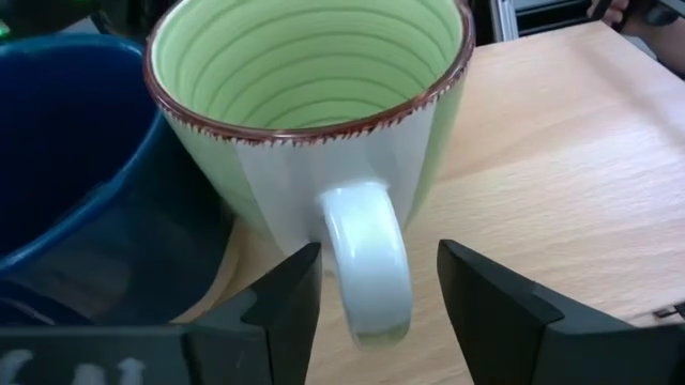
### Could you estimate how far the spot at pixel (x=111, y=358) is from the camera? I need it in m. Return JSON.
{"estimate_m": 0.037}

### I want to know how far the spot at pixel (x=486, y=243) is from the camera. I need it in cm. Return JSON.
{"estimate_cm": 18.3}

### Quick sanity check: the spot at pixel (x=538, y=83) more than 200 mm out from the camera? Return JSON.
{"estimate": true}

